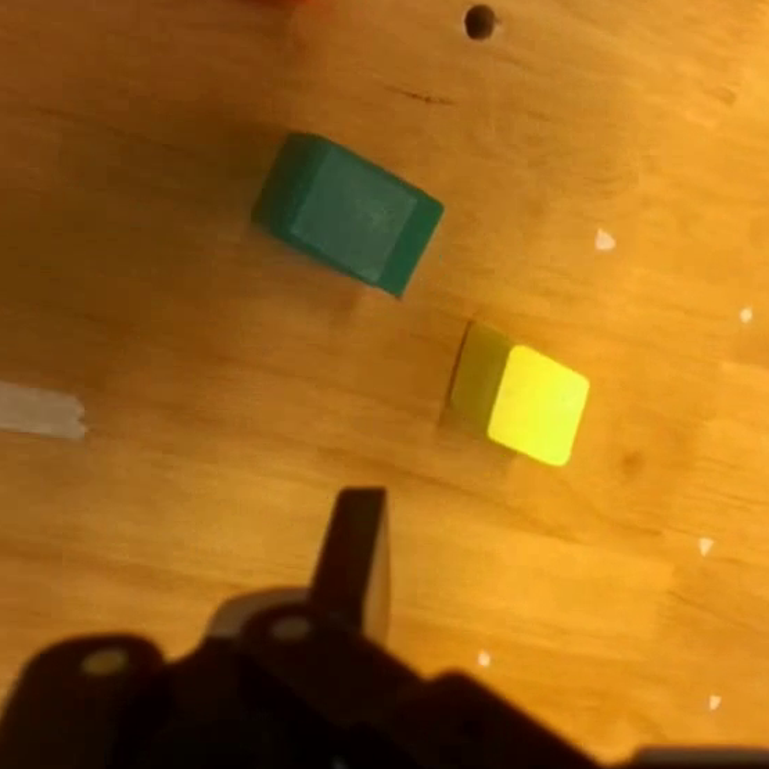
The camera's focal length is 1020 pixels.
### What is the true length of the yellow cube, not its size in pixels? Reply in plain English.
That's around 42 mm.

### Roughly how far is the yellow cube @ x=517, y=399 from the dark green block @ x=338, y=209 in the actual scene? Reply in plain English.
Somewhere around 78 mm.

### How far from the camera would you say the yellow cube is? Reply in plain English.
About 295 mm from the camera.

### Can the hand, opened 50 mm, get around the yellow cube? True or false?
True

